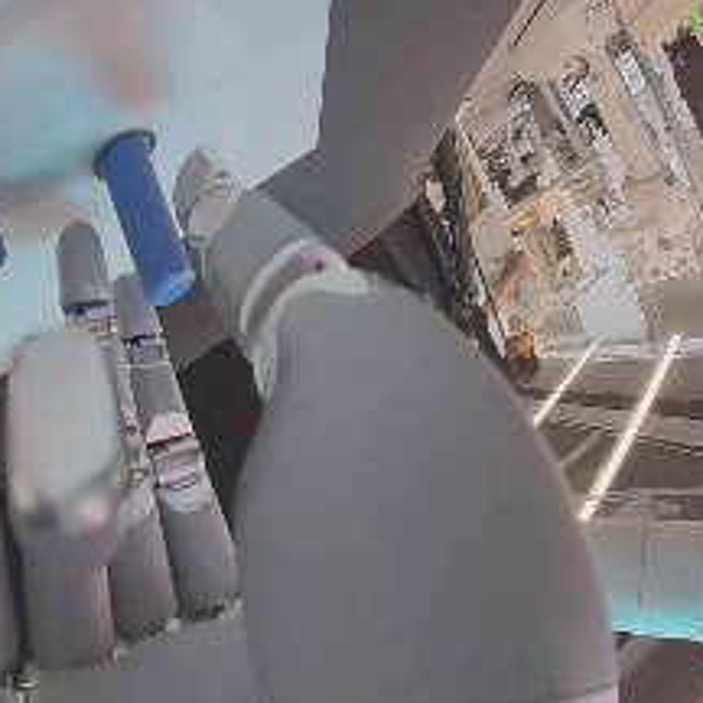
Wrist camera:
What distance is there between the spot at pixel (27, 226) and the spot at pixel (375, 161) in inches? Leave out the unit. Answer: 10.8
Straight-line distance, the spot at pixel (265, 21) to the spot at pixel (480, 125) in inches? Leave out the unit. Answer: 129.1
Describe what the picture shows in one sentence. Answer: A grey robotic hand is held close to a blue cylinder on a pale surface, with a cluttered room and light strips in the background.
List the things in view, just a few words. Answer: Robot hand, blue cylinder, pale surface, light strips, cluttered background
Quick one: the spot at pixel (265, 21) nearer the lens than the spot at pixel (375, 161)? Return a boolean. Answer: true
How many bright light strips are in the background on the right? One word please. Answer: Two
what is distance between the spot at pixel (268, 148) and the small blue plastic peg @ (144, 213)
[inches] Leave out the unit. Answer: 4.1
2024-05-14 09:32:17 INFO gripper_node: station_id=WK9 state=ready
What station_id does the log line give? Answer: The station_id in the log is WK9.
